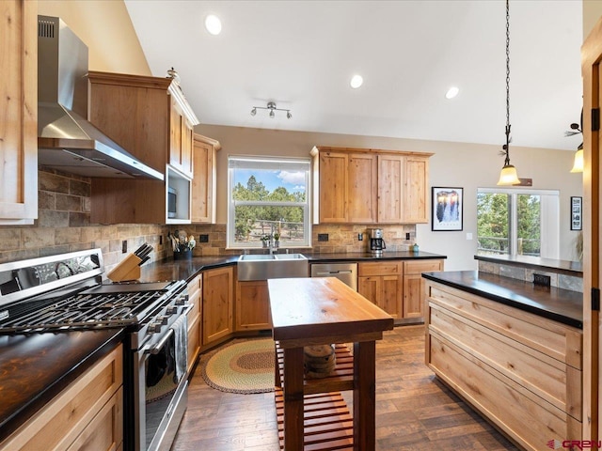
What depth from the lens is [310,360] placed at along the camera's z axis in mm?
1304

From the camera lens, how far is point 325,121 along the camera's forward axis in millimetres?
3801

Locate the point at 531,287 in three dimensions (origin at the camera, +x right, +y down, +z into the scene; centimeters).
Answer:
(162, 44, 181)

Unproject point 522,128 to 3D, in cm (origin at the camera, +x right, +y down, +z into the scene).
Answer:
(366, -161, 429)

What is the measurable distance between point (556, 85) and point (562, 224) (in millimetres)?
2723

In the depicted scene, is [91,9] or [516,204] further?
[516,204]

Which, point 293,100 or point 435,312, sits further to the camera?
point 293,100

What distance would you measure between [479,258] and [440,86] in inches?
94.5

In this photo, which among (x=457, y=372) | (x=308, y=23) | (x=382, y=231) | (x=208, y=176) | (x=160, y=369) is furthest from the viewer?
(x=382, y=231)

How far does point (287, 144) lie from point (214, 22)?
1674 mm

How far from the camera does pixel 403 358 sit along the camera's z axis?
2682 mm

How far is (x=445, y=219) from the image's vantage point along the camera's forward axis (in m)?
4.34

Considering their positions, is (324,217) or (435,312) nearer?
(435,312)

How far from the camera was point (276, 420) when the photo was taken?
1843 millimetres

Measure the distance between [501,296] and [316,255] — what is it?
91.2 inches

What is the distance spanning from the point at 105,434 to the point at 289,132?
3.68m

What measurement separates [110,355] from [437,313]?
2.26 metres

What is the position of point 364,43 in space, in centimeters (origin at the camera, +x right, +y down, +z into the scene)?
(69, -199, 283)

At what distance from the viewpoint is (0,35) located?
89 centimetres

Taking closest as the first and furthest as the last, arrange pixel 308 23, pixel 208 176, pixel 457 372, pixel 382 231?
pixel 457 372, pixel 308 23, pixel 208 176, pixel 382 231

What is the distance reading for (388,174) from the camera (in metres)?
3.78

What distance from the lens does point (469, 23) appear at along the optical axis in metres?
2.73

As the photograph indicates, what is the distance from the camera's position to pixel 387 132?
13.5 feet
